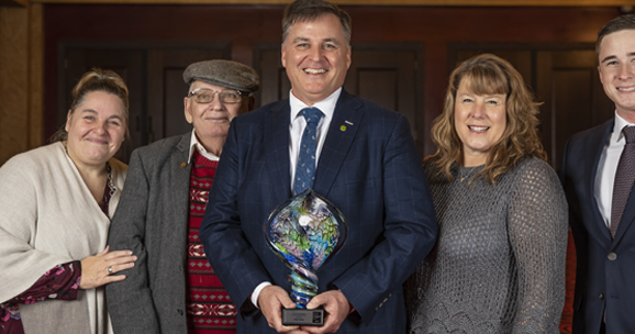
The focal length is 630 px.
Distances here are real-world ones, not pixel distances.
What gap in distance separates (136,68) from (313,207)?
756 centimetres

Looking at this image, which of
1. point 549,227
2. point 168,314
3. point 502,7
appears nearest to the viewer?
point 549,227

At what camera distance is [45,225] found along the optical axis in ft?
6.88

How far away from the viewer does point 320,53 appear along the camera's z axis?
5.73 feet

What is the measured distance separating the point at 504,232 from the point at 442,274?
0.22 m

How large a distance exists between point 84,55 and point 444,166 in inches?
301

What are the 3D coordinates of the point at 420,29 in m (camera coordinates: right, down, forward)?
(1.36, -1.83, 8.30)

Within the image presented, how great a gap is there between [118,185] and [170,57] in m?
6.42

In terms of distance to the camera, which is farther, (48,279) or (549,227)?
(48,279)

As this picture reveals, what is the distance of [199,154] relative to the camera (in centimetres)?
221

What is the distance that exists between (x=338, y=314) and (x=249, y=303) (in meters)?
0.30

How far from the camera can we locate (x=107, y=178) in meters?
2.33

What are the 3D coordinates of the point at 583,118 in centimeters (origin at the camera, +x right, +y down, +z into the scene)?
(355, -65, 819)

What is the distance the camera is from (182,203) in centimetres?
205

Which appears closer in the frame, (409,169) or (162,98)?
(409,169)

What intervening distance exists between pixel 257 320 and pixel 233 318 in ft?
1.13

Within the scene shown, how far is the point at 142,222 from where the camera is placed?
81.3 inches

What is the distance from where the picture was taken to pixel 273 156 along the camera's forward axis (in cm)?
175

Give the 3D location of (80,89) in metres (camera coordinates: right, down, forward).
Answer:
(-0.81, -0.27, 2.24)

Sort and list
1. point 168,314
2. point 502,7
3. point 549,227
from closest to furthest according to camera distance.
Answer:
1. point 549,227
2. point 168,314
3. point 502,7

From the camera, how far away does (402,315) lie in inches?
69.0

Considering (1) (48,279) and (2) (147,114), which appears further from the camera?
(2) (147,114)

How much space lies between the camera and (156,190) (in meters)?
2.08
